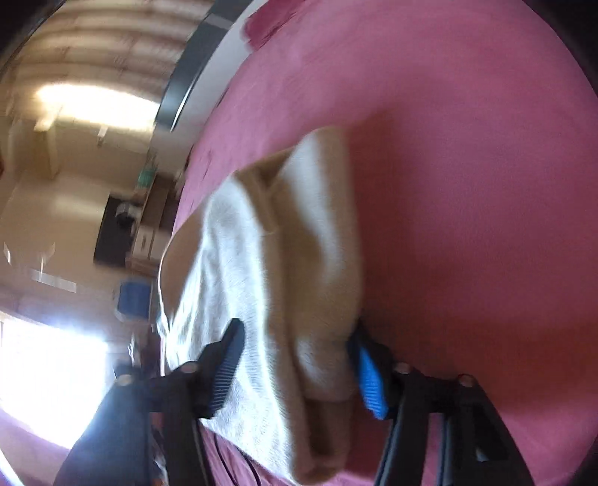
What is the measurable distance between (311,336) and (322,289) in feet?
0.083

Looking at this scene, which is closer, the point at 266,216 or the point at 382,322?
the point at 382,322

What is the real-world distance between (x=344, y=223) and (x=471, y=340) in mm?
92

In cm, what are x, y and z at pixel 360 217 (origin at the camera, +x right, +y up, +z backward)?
(4.1, 2.7, -14.1)

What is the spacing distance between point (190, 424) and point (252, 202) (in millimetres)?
155

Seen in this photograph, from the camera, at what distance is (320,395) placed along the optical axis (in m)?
0.114

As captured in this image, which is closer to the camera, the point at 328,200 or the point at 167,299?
the point at 328,200

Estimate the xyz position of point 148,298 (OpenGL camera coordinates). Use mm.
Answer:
(-1108, -297, -1444)

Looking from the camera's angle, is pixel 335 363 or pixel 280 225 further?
pixel 280 225

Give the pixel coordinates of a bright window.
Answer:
(49,374)

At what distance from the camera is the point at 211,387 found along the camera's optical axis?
69mm

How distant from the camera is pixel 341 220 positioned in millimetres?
129

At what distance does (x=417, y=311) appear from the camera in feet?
0.329

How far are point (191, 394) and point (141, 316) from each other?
1.732 meters

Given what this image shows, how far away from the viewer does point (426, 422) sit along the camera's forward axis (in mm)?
47

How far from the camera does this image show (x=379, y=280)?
0.400 ft

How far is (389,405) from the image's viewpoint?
6.0cm

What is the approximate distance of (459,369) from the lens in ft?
0.246
